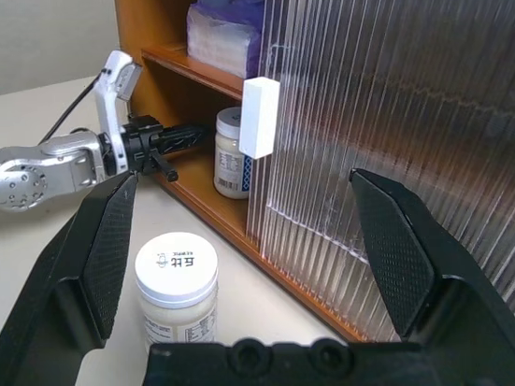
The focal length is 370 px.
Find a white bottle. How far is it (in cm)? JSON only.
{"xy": [177, 264], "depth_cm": 21.1}
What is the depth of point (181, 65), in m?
0.321
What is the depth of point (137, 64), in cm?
35.0
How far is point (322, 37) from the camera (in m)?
0.196
